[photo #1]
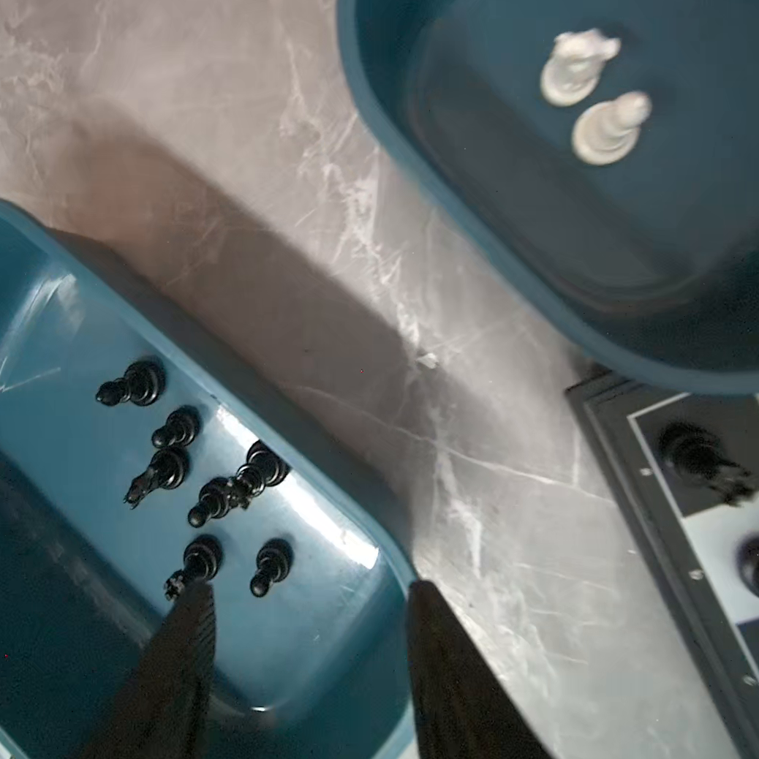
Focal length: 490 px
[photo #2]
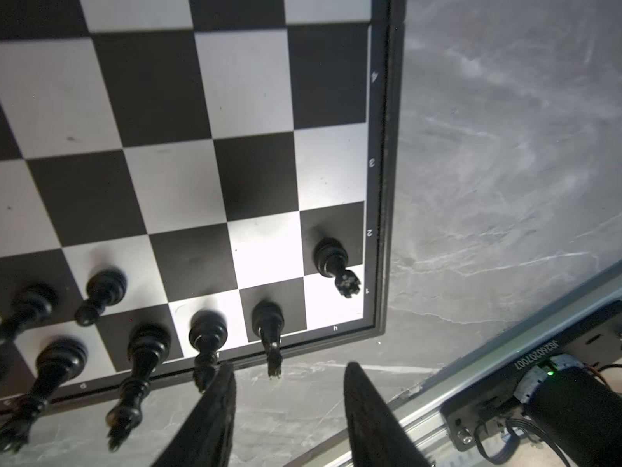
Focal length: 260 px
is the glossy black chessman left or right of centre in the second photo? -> left
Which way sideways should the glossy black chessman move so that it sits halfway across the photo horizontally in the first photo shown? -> right
